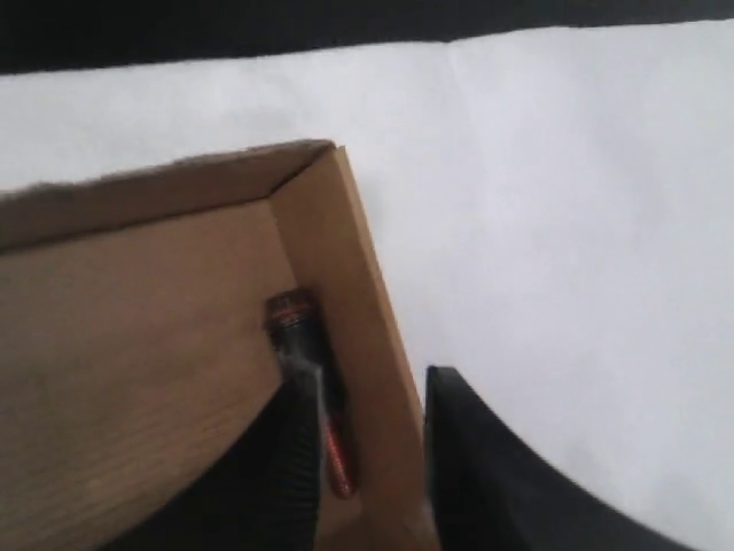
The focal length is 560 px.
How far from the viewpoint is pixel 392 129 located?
25.4cm

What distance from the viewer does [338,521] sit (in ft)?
0.699

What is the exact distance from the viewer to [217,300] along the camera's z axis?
0.205 meters

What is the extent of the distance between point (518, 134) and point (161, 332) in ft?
0.661

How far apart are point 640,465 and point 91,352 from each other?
276 millimetres

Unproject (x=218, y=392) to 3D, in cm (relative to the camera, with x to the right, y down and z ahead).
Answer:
(-5.3, 5.0, 20.3)

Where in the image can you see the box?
(356, 264)

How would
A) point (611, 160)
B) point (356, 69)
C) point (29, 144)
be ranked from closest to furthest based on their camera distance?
point (29, 144) → point (356, 69) → point (611, 160)

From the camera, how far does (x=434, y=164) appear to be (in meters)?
0.264

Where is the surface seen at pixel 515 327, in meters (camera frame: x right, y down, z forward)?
(0.072, 0.037, 0.275)

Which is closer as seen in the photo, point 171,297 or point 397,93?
point 171,297

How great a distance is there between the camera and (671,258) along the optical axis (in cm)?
34.8

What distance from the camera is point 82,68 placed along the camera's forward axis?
0.622 feet

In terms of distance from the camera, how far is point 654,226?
13.57 inches

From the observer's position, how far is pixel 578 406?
0.948ft

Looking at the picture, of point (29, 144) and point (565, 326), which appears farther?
point (565, 326)

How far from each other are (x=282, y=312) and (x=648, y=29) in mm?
324

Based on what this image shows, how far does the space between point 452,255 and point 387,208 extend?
40 millimetres
